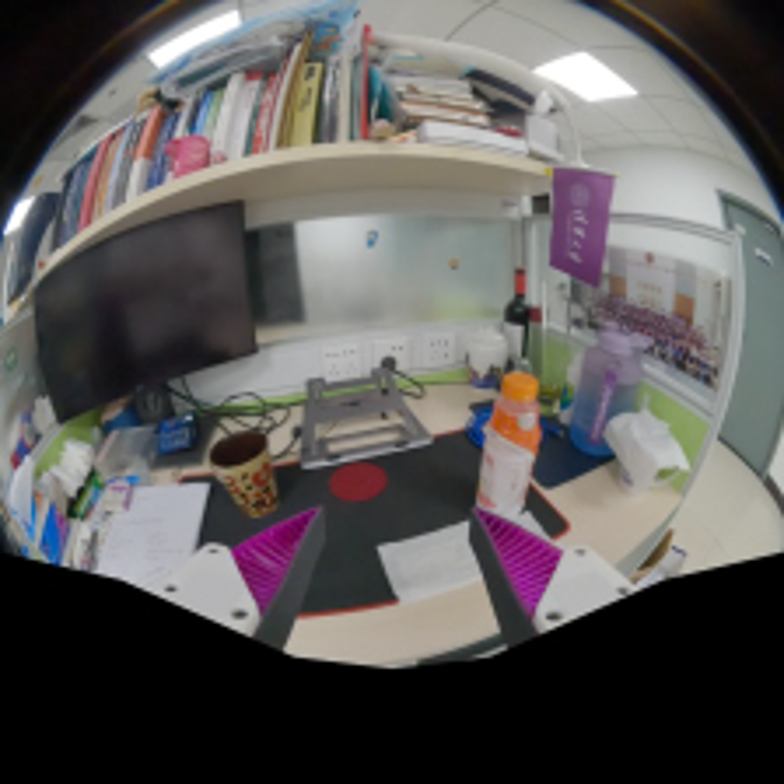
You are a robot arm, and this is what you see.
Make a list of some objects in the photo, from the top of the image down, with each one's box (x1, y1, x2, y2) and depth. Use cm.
- purple pennant flag: [550, 168, 616, 287]; 37.1 cm
- dark wine bottle: [504, 266, 532, 368]; 66.8 cm
- orange bottle: [490, 371, 542, 455]; 29.2 cm
- patterned paper cup: [210, 430, 280, 518]; 41.3 cm
- black desk mat: [200, 434, 567, 612]; 43.6 cm
- red round coaster: [329, 462, 388, 500]; 45.6 cm
- white paper sheet: [378, 522, 483, 602]; 31.5 cm

